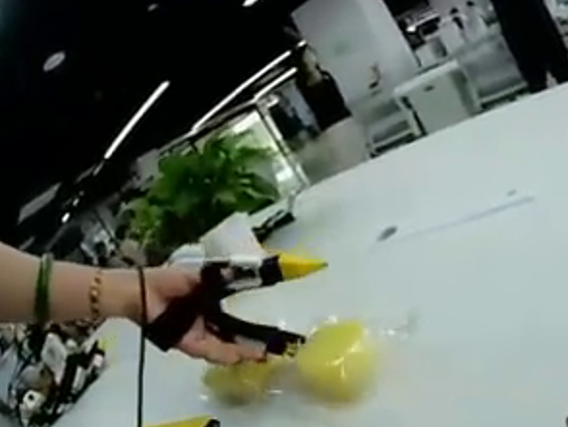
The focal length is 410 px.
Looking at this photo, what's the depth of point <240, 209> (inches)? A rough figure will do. 36 in
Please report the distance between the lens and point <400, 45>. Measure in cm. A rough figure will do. 542 cm
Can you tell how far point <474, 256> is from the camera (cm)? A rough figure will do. 42 cm
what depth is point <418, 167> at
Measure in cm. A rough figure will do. 88 cm
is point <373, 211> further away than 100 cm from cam no
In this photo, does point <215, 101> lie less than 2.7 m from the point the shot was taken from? no
